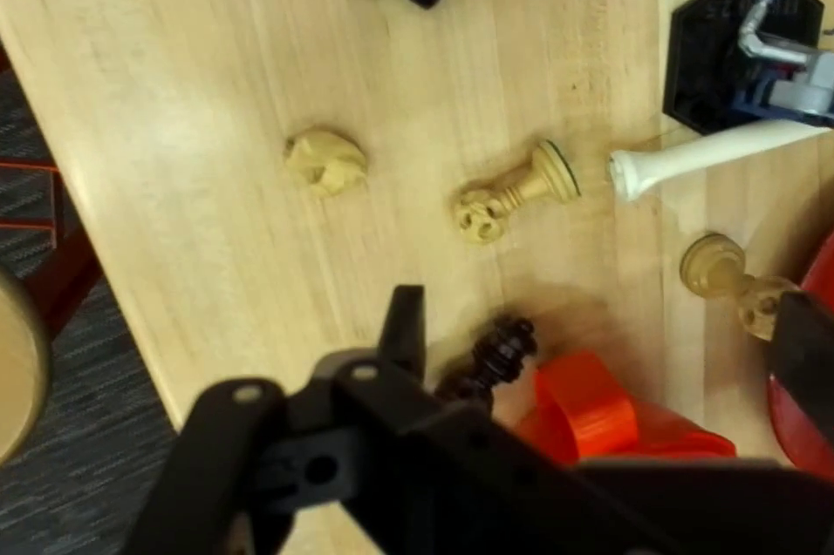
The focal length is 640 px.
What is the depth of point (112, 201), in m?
0.262
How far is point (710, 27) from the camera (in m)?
0.294
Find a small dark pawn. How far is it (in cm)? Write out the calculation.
Pixel: (504, 347)
Edge pixels: (473, 351), (512, 382)
Span in the image = √((512 - 473)² + (382 - 351)²) = 50 px
Physical span ≈ 2.5 cm
Distance = focal length · physical span / span in the image = 640 · 2.5 / 50 = 32.0 cm
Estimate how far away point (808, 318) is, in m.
0.144
